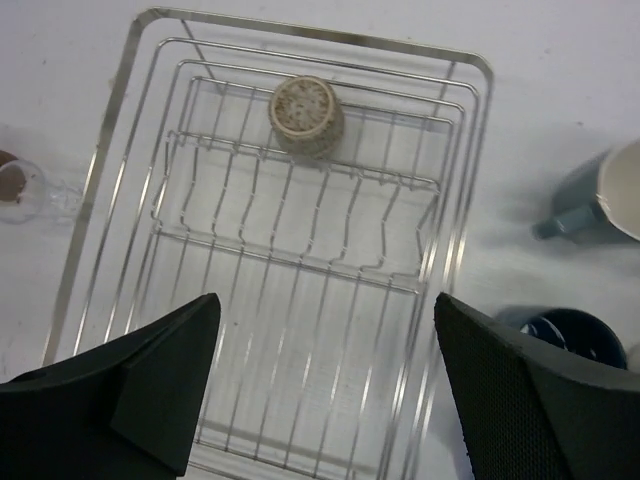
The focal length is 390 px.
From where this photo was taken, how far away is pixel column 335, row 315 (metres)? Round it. ~0.41 metres
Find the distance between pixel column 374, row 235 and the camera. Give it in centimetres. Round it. ~41 centimetres
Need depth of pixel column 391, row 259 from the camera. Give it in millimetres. ~405 millimetres
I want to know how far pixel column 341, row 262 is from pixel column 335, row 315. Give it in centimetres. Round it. ~6 centimetres
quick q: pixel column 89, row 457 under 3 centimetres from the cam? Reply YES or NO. NO
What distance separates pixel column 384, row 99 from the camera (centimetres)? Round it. ~42 centimetres
